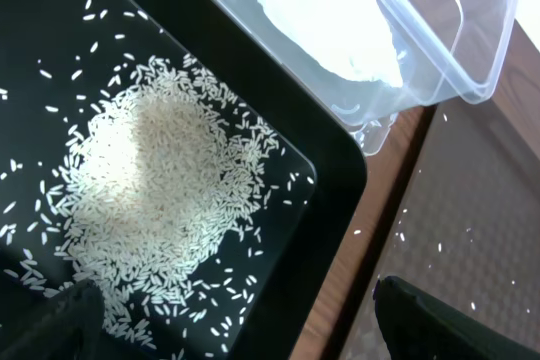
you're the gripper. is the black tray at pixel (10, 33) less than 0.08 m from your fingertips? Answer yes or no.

No.

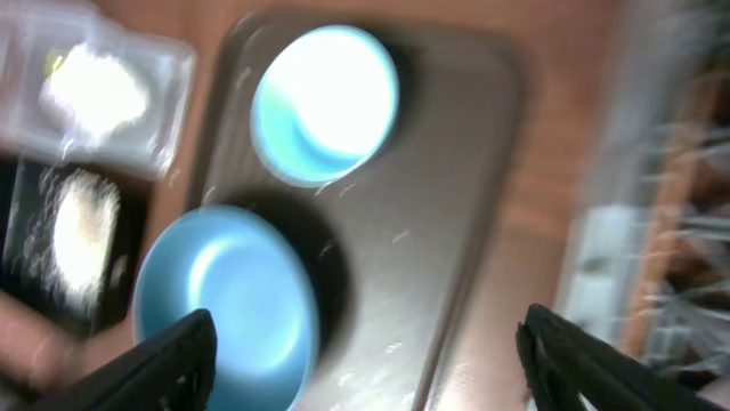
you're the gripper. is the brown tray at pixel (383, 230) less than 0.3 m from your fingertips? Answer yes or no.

Yes.

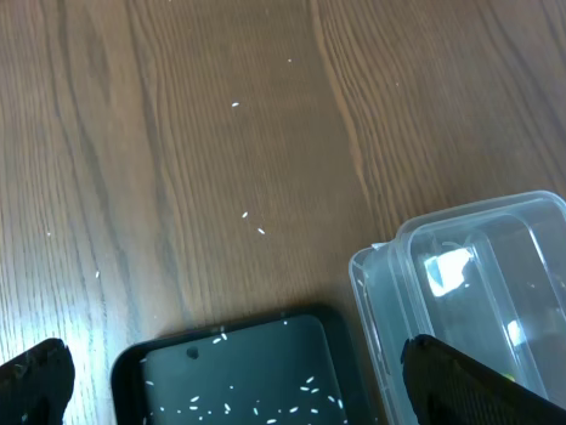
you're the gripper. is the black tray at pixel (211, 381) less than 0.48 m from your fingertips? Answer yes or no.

Yes.

